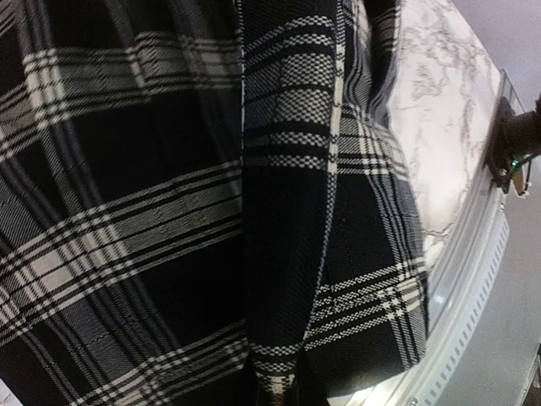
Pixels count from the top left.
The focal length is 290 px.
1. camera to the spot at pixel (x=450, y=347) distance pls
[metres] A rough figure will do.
0.24 metres or so.
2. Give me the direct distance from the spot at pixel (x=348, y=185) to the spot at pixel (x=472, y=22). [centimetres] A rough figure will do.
It comes to 52 centimetres.
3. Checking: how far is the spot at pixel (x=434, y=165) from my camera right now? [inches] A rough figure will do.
About 10 inches.
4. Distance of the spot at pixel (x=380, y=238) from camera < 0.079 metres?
Nope
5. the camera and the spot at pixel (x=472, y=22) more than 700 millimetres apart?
Nope
